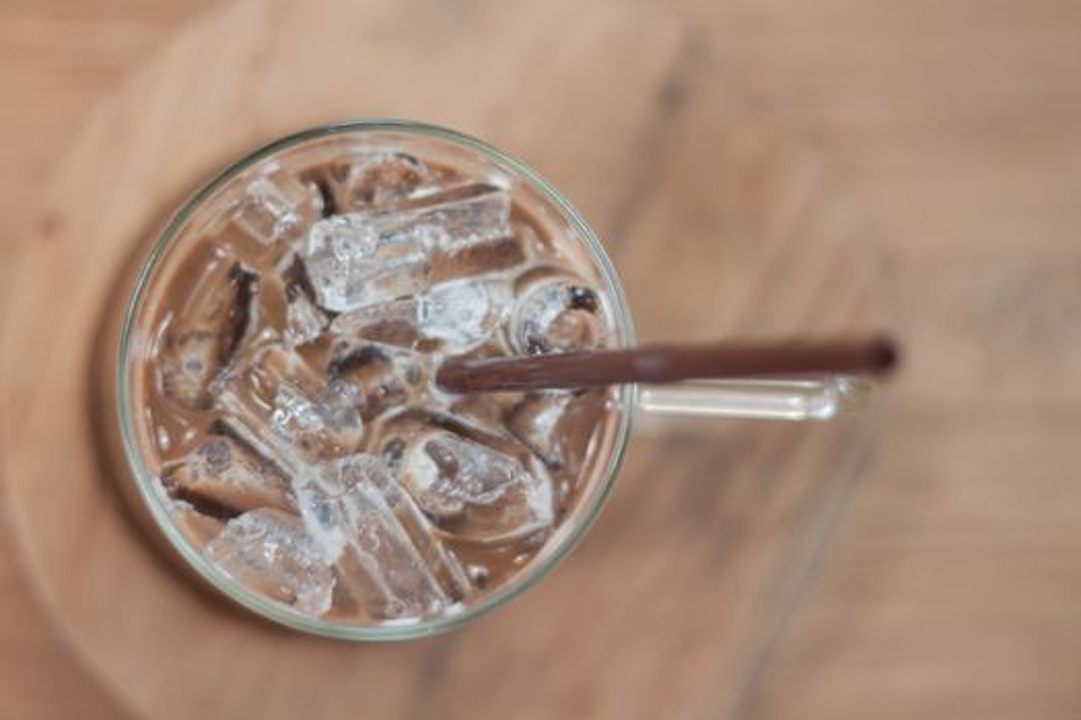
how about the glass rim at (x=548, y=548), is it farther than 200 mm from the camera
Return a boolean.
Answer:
true
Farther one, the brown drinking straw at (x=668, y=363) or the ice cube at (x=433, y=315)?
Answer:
the ice cube
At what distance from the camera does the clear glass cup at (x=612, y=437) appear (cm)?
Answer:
35.4 cm
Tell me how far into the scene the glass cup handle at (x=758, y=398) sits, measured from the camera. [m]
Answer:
0.362 m
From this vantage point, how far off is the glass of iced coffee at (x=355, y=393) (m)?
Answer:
0.350 m
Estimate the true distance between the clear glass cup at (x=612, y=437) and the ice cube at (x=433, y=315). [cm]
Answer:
3.5 cm
